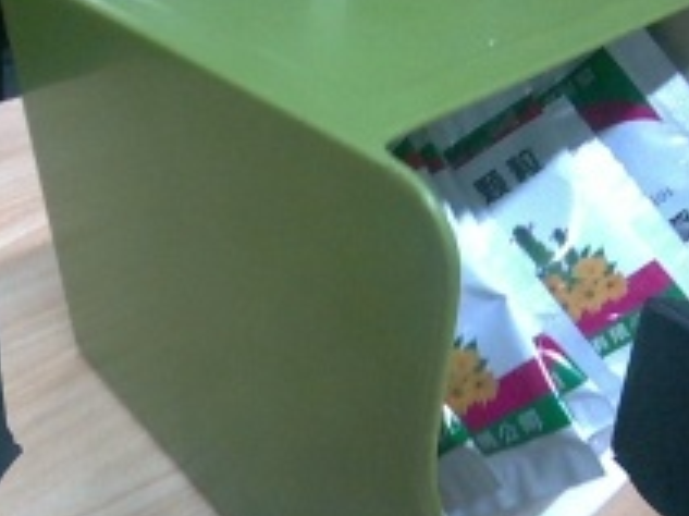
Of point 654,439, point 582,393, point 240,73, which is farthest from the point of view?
point 582,393

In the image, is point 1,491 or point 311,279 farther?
point 1,491

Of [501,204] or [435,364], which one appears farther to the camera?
[501,204]

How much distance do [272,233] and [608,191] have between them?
0.323 ft

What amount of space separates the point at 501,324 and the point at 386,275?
5.4 centimetres

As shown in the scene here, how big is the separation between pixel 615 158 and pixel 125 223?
11.7cm

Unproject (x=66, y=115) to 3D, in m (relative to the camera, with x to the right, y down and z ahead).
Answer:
(-0.064, -0.033, 0.159)

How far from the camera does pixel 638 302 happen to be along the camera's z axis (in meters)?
0.171

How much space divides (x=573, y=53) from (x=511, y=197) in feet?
0.186

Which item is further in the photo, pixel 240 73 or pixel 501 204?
pixel 501 204

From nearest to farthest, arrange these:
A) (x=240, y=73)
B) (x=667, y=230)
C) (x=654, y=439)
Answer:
(x=654, y=439) → (x=240, y=73) → (x=667, y=230)

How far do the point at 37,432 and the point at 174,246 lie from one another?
0.330 ft

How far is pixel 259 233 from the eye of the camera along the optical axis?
11.7cm

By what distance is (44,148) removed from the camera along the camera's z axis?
0.584 ft

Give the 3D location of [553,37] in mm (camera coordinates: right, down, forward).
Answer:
(34, -37, 126)

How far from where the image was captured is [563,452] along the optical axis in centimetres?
13.4

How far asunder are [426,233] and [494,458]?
0.223 ft

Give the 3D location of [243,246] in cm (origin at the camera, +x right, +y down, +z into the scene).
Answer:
(-1.8, -0.2, 12.3)

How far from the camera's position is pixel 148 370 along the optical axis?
18.4 cm

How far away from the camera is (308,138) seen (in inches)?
3.90

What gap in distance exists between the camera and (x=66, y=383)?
0.219 meters

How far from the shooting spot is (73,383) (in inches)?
8.64

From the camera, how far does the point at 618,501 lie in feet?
0.683
